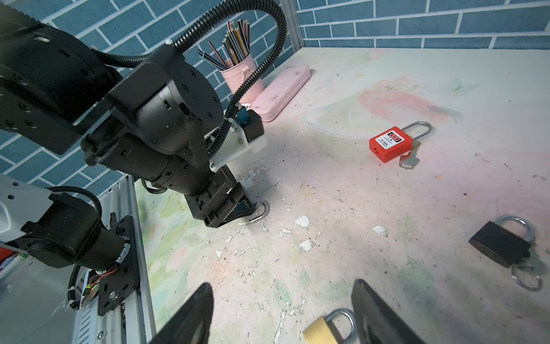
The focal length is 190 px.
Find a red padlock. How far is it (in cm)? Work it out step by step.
Position in the image: (392, 144)
Edge pixels: (373, 153), (429, 124)
Size in pixels = √((429 - 373)² + (153 - 124)²) = 63 px
Actual size ≈ 10.0 cm
Depth = focal length · actual size / size in pixels = 190 · 10.0 / 63 = 30.2 cm
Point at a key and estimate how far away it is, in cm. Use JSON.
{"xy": [409, 160], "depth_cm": 28.2}
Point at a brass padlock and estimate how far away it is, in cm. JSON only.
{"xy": [318, 333], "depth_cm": 19.7}
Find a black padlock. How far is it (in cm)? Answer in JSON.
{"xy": [501, 245], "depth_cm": 18.3}
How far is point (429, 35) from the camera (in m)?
0.445
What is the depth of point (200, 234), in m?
0.350
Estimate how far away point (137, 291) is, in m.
0.327
